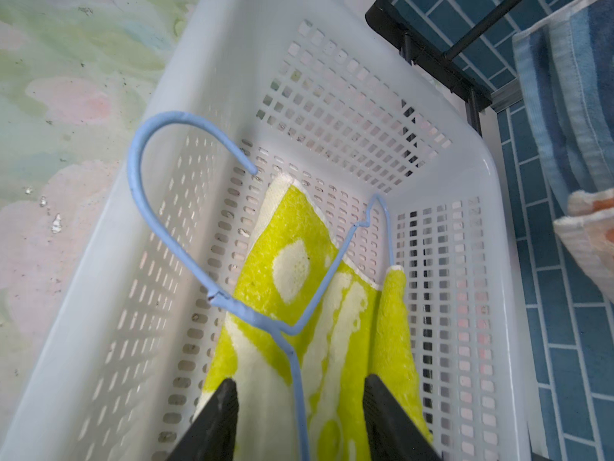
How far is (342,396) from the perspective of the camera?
202 millimetres

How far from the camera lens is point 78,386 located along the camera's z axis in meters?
0.067

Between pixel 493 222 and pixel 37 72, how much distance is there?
356 mm

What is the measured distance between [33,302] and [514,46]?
1.524 ft

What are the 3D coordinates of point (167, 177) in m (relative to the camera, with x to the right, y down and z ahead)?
(-0.053, -0.019, 0.096)

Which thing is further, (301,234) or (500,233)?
(500,233)

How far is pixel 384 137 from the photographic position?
241mm

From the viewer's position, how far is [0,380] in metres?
0.123

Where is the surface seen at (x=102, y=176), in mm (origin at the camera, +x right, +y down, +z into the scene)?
(-138, -34, 168)

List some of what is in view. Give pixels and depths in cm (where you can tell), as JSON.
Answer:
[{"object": "fluffy yellow-green towel", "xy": [281, 239], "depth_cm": 18.0}, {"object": "thin blue wire hanger", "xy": [241, 309]}]

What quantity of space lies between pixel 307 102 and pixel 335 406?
0.749 feet

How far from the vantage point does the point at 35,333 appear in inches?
5.27

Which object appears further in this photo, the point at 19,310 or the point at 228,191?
the point at 228,191

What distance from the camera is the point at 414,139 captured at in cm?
23.8

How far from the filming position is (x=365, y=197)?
28.9cm

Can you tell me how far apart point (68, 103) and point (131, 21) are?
0.282 ft

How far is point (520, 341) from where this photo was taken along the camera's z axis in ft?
1.390

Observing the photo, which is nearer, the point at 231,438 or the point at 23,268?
the point at 231,438
